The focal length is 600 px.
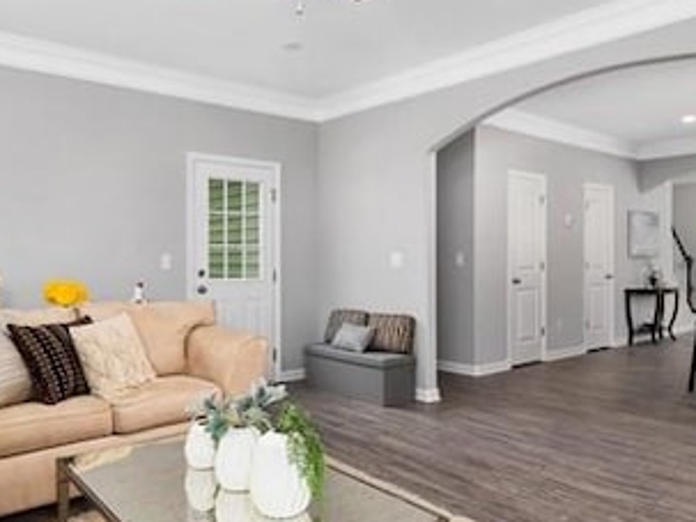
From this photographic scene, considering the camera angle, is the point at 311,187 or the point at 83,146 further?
the point at 311,187

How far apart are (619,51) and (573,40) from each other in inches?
12.7

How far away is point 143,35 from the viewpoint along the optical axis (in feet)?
13.8

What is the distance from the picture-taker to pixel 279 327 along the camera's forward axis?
18.6ft

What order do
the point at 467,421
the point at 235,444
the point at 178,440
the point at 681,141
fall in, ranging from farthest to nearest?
1. the point at 681,141
2. the point at 467,421
3. the point at 178,440
4. the point at 235,444

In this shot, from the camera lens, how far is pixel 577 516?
2.68 metres

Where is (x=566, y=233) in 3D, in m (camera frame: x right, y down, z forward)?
(2.67, -0.33, 7.25)

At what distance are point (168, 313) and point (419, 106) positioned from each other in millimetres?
2663

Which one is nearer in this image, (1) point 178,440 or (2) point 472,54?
(1) point 178,440

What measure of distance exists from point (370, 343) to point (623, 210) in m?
4.83

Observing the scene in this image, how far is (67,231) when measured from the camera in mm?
4531

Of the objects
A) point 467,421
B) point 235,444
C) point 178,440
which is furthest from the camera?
point 467,421

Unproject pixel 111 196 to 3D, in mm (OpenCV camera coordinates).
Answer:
(-1846, -498, 4740)

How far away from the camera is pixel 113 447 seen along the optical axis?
8.17ft

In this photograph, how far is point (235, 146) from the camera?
5.41 meters

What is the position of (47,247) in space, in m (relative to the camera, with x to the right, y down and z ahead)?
(-2.20, -0.10, 4.44)

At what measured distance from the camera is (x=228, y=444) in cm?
178

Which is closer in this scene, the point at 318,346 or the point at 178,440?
the point at 178,440

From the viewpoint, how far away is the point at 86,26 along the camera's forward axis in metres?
4.05

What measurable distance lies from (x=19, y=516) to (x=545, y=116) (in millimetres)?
6003

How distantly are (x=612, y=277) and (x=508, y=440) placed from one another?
4.93 m

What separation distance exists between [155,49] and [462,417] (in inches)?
140

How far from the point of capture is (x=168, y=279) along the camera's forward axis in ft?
16.5
